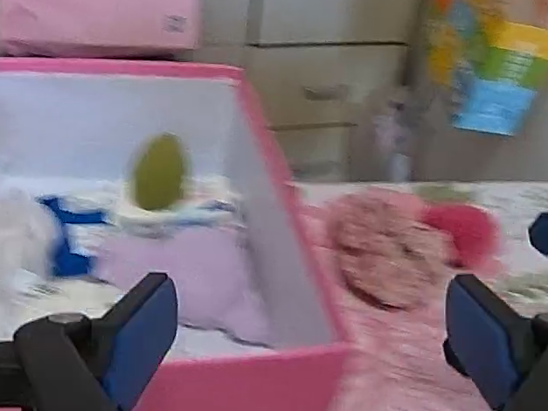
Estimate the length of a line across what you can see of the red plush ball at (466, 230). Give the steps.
Physical span ≈ 5.8 cm
Edges: (446, 203), (488, 260)
Span in pixels = sqrt((488 - 446)^2 + (260 - 203)^2) = 71 px
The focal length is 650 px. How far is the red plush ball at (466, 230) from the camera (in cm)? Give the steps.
Distance = focal length * physical span / span in pixels = 650 * 5.8 / 71 = 53.1 cm
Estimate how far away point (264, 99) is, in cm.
130.2
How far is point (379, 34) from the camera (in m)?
1.33
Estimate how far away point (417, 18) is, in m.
1.34
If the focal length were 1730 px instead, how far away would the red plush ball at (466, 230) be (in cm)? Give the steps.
Distance = focal length * physical span / span in pixels = 1730 * 5.8 / 71 = 141.3 cm
